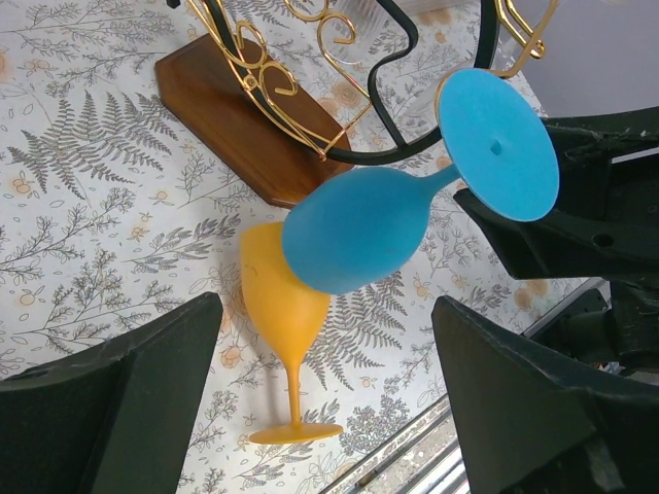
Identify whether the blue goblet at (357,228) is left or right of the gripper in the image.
right
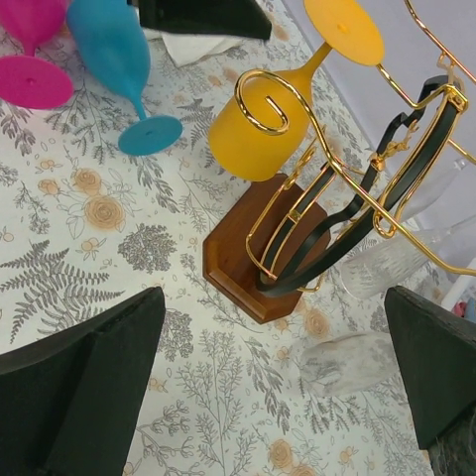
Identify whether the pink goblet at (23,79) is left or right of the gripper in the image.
left
